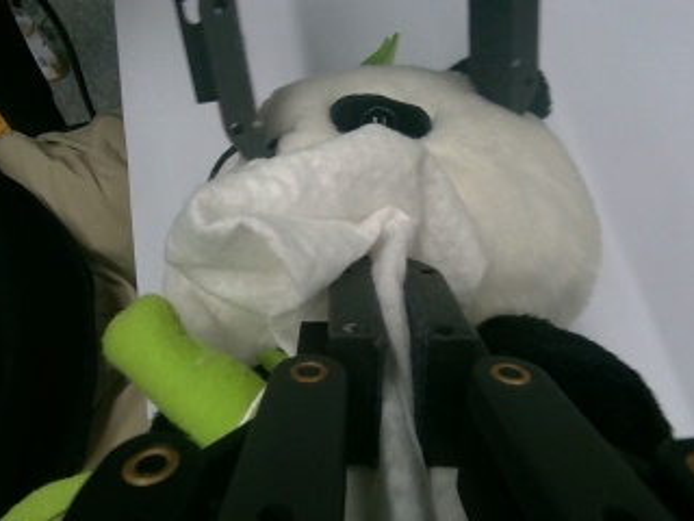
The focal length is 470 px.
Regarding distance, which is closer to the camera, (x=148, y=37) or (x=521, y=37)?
(x=521, y=37)

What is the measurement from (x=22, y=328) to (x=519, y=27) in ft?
0.960

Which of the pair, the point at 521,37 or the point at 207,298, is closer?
the point at 207,298

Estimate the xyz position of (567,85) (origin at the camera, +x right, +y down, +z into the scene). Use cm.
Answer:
(11.6, -9.2, 25.1)

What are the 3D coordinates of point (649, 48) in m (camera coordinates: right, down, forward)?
(0.163, -0.114, 0.258)

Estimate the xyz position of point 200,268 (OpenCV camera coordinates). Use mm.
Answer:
(-31, 2, 99)

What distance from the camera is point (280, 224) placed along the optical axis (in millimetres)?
90

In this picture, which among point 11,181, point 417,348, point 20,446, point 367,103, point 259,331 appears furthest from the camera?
point 11,181

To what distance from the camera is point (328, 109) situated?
12.3 centimetres

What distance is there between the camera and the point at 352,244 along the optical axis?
0.096m

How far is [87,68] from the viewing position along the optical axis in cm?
112.3

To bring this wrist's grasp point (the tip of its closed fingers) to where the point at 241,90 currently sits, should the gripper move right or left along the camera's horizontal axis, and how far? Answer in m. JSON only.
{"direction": "left", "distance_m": 0.030}

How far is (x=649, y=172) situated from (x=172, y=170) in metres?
0.236

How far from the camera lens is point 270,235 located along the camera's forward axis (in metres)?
0.089

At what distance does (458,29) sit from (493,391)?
252 millimetres

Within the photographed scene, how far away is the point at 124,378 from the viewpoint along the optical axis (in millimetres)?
324

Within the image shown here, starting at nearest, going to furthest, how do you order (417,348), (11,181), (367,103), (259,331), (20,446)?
(417,348) → (259,331) → (367,103) → (20,446) → (11,181)

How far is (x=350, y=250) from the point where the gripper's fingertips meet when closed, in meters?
0.020

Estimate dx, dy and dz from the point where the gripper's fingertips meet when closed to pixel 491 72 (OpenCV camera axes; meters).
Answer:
(0.037, -0.062, 0.028)

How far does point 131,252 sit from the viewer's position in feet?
1.133

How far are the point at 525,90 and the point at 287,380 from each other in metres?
0.113

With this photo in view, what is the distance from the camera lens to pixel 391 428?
78mm

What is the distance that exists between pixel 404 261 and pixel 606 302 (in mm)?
154

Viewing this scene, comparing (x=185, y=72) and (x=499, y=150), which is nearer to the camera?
(x=499, y=150)

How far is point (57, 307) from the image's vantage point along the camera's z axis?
0.293 m

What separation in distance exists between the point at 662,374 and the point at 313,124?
18.3cm

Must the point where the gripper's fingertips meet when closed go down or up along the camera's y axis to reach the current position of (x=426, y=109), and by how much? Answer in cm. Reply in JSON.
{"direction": "up", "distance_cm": 4.9}
